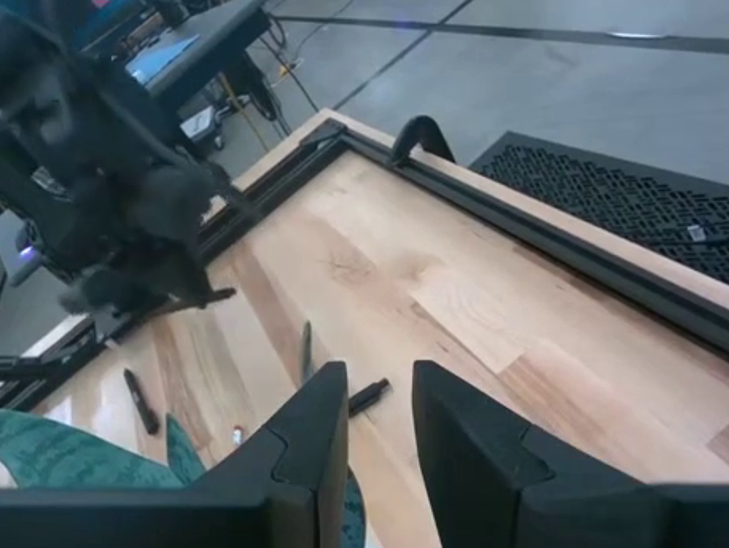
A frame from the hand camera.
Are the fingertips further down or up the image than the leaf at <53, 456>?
The fingertips are further up in the image.
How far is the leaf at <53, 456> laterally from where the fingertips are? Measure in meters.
I'd say 0.113m to the left.
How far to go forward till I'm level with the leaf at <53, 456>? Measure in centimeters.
6.0cm or so.
